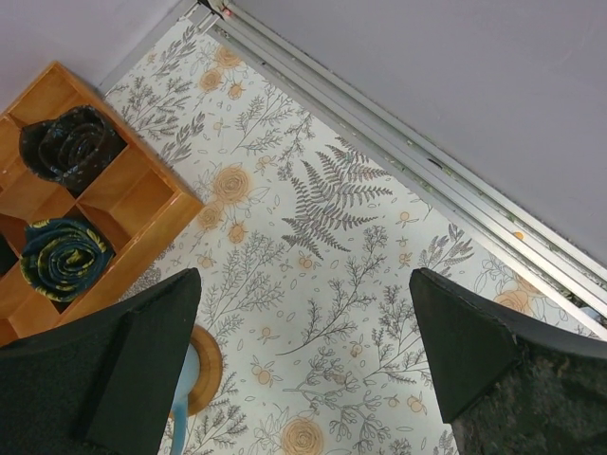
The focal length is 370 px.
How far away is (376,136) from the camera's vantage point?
388mm

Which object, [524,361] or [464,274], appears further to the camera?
[464,274]

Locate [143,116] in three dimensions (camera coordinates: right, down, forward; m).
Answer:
(-0.202, -0.143, 0.456)

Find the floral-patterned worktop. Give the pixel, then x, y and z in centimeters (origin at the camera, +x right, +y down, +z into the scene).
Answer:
[322,265], at (1.6, 3.4, 36.8)

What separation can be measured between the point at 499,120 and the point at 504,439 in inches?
10.37

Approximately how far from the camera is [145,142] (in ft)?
1.466

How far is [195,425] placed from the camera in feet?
1.174

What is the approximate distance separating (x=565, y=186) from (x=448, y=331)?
0.248 m

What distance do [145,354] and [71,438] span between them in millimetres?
29

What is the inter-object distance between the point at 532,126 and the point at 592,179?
0.191ft

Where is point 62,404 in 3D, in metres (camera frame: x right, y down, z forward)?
(-0.045, 0.031, 0.067)

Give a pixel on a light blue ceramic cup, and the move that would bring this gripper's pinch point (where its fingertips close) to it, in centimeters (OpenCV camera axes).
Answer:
(180, 408), offset (-10.3, 12.6, 15.3)

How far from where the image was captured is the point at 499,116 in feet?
0.917

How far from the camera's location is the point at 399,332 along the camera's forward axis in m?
0.340

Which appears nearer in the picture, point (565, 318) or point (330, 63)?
point (565, 318)

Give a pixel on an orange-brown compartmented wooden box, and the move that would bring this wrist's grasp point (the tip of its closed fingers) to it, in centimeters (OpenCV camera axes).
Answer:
[152,194], offset (-17.7, -6.1, 27.6)

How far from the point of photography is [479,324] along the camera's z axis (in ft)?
0.298

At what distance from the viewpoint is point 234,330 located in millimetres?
372

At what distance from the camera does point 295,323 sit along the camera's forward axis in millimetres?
361

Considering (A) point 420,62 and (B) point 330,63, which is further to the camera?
(B) point 330,63

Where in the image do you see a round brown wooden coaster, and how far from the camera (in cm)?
[211, 370], 36.0 cm
